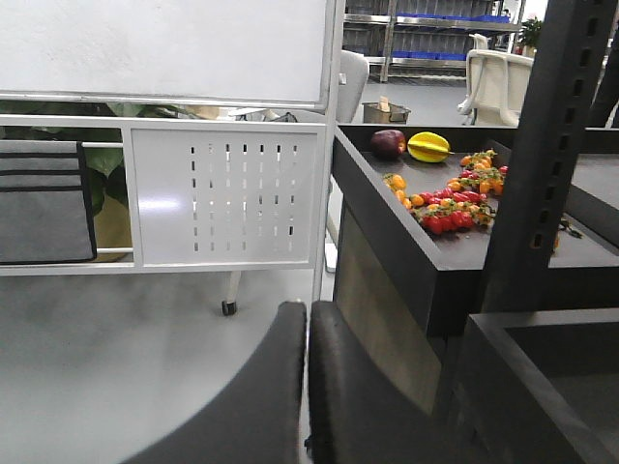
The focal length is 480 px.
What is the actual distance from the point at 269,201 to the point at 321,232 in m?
0.151

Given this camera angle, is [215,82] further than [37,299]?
No

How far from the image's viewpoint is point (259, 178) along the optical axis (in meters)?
1.142

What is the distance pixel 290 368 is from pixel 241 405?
0.014m

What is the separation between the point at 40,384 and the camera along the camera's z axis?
53.20 inches

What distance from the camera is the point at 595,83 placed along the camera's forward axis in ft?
1.407

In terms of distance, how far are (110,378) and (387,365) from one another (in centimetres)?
87.0

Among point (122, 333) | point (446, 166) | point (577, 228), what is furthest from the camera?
point (122, 333)

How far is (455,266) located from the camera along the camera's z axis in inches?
23.31

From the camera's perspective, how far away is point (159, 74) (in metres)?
1.024

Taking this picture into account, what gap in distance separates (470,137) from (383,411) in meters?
1.306

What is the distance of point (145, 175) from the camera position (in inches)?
43.36

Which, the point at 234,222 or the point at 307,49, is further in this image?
the point at 234,222

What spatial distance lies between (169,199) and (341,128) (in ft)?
1.509

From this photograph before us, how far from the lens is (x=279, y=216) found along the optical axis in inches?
46.90

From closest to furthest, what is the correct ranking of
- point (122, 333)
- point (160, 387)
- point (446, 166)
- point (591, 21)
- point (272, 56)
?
point (591, 21) → point (272, 56) → point (446, 166) → point (160, 387) → point (122, 333)

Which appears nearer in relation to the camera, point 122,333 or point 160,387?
point 160,387

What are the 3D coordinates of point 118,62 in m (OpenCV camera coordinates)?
(-0.405, -0.315, 1.003)

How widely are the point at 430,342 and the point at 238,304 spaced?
1.183 m

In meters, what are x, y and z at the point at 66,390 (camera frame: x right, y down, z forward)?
(-0.686, 0.492, 1.336)

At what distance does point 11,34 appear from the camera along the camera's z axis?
3.132 ft

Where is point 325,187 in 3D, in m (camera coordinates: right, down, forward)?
(0.031, -0.064, 1.145)

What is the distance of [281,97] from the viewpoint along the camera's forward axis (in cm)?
108.1
